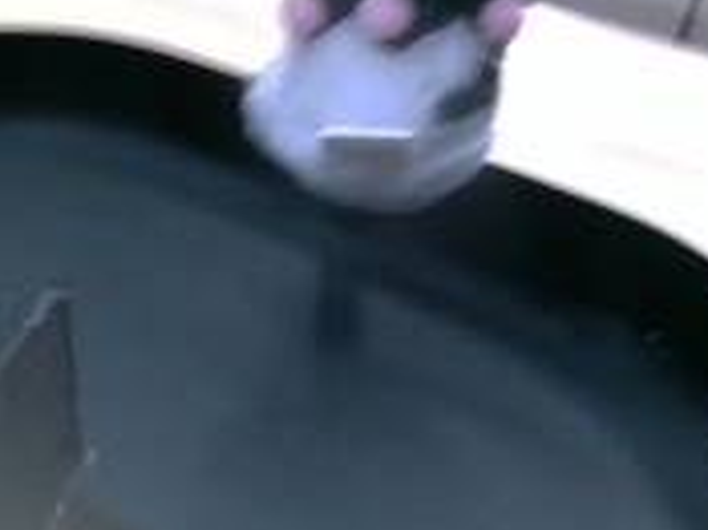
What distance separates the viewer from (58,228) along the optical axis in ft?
0.822

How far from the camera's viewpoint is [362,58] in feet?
0.610

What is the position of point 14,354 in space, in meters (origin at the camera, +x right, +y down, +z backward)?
(-0.032, 0.008, -0.082)

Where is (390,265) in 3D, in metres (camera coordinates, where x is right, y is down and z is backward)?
(0.010, 0.000, -0.253)

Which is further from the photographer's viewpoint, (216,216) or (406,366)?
(216,216)

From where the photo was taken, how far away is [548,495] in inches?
7.28

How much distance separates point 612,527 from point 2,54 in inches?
9.53

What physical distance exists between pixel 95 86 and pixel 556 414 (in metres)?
0.195

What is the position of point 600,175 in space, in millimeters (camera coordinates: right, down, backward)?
(93, -34, -337)

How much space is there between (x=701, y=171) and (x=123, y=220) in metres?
0.226

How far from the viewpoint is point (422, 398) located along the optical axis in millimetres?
206

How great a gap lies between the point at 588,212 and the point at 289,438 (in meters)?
0.103

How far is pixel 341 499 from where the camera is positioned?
0.582 ft

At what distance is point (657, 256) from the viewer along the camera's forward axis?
0.227 m

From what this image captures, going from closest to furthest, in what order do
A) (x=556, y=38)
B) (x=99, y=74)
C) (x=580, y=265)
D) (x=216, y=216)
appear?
(x=580, y=265) < (x=216, y=216) < (x=99, y=74) < (x=556, y=38)

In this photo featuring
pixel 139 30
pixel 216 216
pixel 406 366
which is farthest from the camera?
pixel 139 30

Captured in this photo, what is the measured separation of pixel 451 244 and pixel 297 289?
0.166 ft

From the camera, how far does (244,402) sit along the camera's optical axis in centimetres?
19.8

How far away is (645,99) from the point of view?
16.41 inches

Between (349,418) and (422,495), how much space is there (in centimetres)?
2.6

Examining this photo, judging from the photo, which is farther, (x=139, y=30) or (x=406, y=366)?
(x=139, y=30)

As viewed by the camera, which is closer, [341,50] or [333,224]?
[341,50]

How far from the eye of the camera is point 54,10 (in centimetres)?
42.0
